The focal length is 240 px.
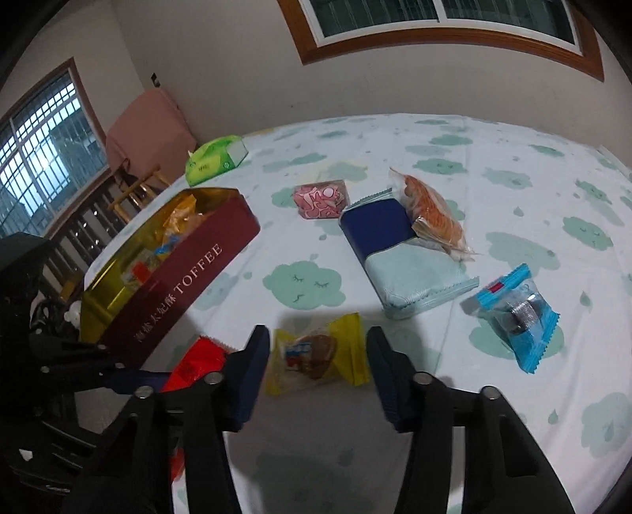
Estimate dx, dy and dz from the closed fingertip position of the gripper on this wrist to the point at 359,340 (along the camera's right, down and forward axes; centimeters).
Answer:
(2.2, 0.5, 0.1)

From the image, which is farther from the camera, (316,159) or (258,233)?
(316,159)

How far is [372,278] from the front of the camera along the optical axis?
159mm

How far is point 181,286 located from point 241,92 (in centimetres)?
176.3

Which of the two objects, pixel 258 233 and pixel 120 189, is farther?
pixel 120 189

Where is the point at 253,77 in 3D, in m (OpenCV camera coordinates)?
(-0.425, -1.256, 1.209)

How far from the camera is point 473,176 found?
22.0 centimetres

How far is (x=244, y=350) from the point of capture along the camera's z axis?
96mm

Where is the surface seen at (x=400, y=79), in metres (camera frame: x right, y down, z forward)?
(0.387, -0.875, 0.836)

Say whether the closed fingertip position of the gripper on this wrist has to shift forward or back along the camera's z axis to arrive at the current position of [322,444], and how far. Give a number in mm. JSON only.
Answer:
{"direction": "back", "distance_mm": 26}

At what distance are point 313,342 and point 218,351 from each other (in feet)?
0.223

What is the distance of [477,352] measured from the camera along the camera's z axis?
0.361 ft

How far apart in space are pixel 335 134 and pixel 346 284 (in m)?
0.381

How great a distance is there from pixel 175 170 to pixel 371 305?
244.6 cm

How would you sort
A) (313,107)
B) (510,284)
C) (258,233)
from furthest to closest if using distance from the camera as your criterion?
(313,107) > (258,233) > (510,284)

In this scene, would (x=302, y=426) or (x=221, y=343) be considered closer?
(x=302, y=426)

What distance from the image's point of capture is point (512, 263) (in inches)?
5.41

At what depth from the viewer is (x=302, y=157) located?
0.388m

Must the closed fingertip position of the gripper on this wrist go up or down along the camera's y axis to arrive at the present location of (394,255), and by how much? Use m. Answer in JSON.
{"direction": "up", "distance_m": 0.044}

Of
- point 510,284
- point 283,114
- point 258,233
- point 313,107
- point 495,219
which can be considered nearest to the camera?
point 510,284

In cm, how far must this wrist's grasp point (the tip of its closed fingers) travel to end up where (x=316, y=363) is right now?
1.7

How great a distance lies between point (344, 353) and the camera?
0.414 ft

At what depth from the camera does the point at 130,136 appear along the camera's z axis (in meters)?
1.474

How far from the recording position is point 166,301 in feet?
0.620

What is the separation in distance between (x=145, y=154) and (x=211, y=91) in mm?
849

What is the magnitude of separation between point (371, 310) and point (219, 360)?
10.5cm

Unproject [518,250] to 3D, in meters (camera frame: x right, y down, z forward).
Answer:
(0.158, -0.013, 0.142)
